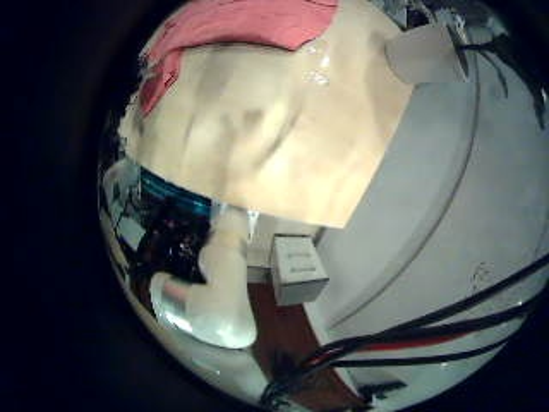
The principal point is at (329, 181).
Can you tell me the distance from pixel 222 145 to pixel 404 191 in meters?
0.862

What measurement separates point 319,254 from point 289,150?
1262 mm

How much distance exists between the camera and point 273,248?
43.40 inches

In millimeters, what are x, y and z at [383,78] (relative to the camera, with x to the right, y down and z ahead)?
(158, -302, 293)

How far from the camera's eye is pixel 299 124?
0.265 metres

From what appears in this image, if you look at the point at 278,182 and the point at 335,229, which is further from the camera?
the point at 335,229

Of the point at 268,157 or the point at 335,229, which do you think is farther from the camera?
the point at 335,229

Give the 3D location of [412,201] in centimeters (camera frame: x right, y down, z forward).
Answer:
(48.5, 11.8, 66.5)

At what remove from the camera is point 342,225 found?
43.9 centimetres

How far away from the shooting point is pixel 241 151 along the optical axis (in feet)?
0.774

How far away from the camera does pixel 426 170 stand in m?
0.632

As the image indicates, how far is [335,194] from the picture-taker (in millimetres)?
375

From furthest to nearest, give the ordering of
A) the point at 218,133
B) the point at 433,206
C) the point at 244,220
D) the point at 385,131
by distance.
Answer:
the point at 433,206 > the point at 385,131 > the point at 244,220 > the point at 218,133

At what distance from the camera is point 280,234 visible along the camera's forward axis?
118.4cm

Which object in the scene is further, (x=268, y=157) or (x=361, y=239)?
(x=361, y=239)

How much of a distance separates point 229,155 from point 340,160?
0.880ft

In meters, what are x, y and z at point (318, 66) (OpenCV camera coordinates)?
(-0.025, -0.259, 0.227)

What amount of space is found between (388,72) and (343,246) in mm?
1128

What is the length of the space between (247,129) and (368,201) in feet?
2.869

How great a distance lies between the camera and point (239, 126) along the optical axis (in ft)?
0.708

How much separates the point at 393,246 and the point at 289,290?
852 mm

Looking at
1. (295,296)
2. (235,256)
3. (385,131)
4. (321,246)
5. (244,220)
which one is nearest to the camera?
(235,256)

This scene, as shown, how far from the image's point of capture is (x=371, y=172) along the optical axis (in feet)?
1.317
